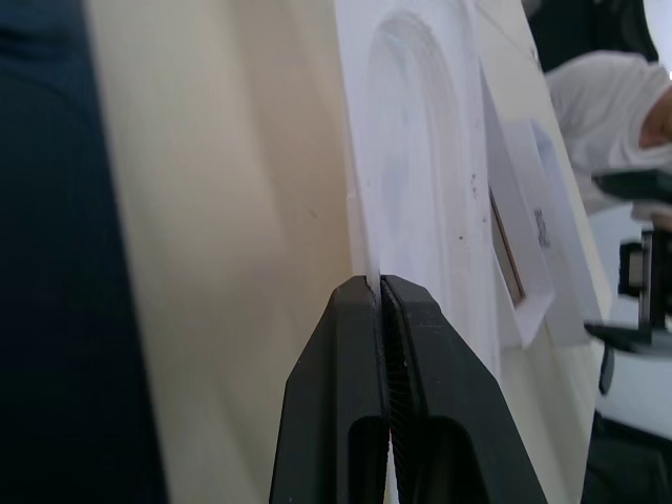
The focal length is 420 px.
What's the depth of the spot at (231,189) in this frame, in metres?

0.113 metres

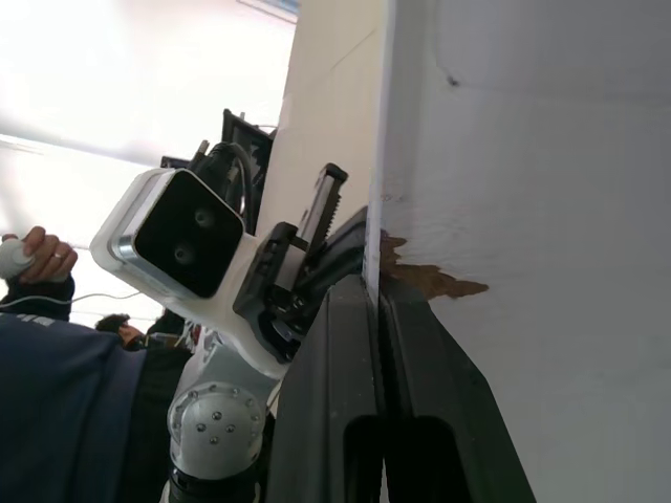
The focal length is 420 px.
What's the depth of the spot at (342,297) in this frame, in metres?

0.079 metres

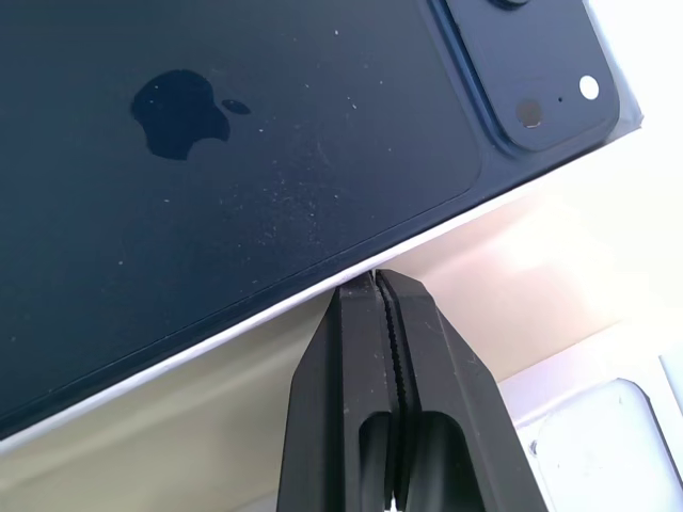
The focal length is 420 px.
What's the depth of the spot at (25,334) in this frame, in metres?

0.073 metres

